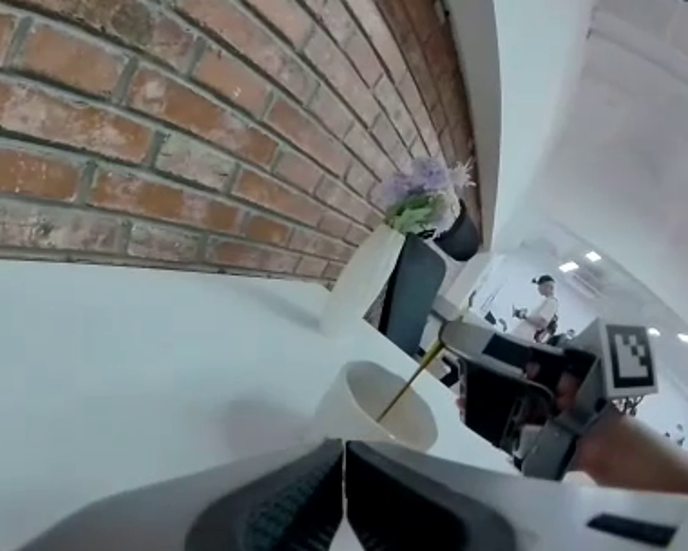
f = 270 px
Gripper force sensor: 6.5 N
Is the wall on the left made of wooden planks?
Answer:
No, it's brick.
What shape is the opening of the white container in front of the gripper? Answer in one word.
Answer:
Round
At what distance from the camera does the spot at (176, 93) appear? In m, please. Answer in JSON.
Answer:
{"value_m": 0.264}
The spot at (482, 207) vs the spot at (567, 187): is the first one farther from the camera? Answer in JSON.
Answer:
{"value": false}
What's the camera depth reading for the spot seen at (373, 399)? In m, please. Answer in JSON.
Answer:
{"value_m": 0.256}
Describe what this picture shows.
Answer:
A gripper's view of a white table by a brick wall shows a white container with a thin yellowish stick in it, flowers behind it, another handheld gripper on the right and a person in the background.
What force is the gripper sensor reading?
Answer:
The gripper force sensor reads 6.5 N.
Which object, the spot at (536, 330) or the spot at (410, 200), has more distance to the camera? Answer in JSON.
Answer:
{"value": "spot at (536, 330)"}
